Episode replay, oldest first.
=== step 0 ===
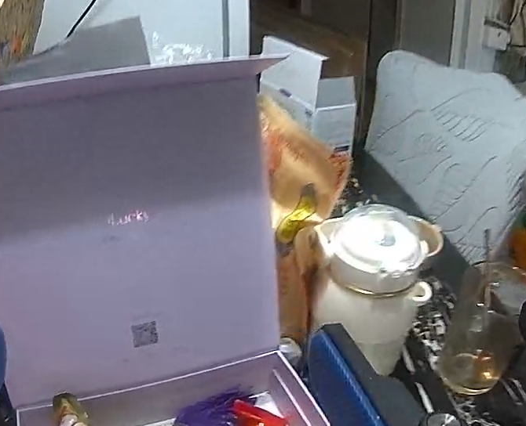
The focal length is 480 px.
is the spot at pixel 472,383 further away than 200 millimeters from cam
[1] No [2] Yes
2
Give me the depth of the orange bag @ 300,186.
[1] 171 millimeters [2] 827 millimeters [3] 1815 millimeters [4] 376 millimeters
4
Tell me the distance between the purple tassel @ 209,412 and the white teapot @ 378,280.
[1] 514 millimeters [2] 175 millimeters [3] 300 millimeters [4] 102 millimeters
2
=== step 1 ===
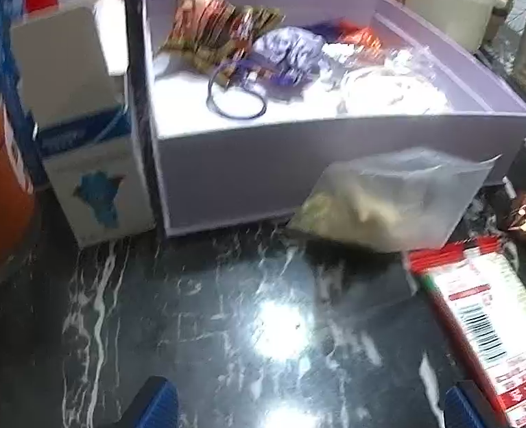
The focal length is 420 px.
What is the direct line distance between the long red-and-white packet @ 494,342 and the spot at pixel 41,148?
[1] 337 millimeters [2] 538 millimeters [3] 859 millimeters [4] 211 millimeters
4
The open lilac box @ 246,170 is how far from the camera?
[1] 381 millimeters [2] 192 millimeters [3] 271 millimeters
2
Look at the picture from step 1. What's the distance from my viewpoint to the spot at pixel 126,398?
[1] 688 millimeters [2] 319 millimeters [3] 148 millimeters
3
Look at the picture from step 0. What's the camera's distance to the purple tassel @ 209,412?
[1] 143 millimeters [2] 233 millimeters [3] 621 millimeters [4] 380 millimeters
4
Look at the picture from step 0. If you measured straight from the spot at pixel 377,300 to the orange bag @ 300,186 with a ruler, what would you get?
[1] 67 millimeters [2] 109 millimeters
2
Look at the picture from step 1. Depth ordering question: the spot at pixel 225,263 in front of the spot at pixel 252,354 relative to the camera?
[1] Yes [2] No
2
